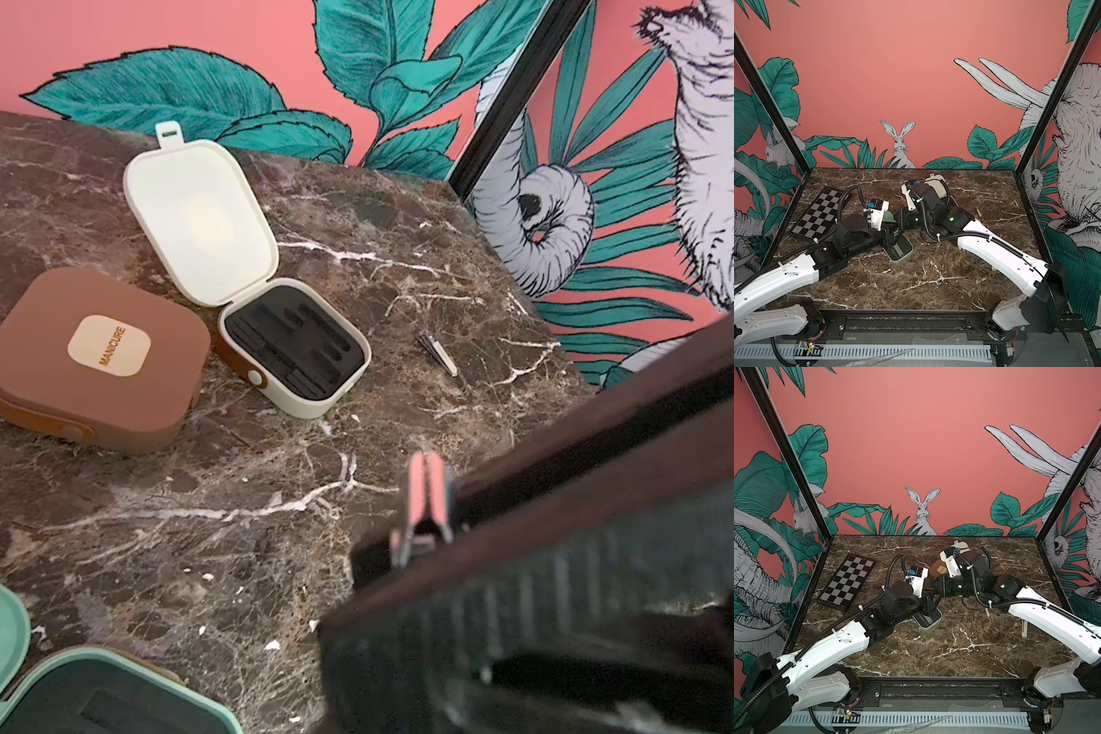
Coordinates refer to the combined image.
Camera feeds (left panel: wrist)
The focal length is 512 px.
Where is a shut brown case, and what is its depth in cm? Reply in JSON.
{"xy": [94, 359], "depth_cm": 31.3}
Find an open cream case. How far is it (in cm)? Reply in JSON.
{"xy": [290, 359], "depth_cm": 41.5}
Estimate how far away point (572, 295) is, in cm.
74.7
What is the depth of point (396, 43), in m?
0.59
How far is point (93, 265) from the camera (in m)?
0.38
